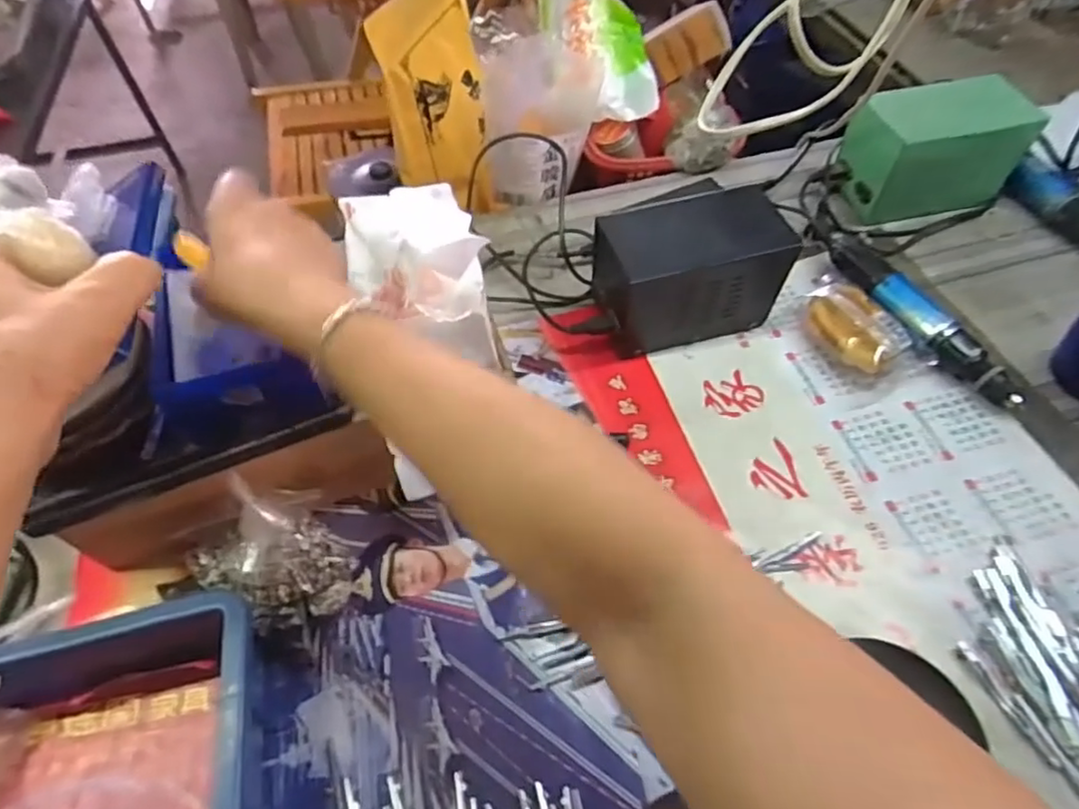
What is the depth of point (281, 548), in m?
0.407
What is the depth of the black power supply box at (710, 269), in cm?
59.4
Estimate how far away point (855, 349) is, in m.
0.567
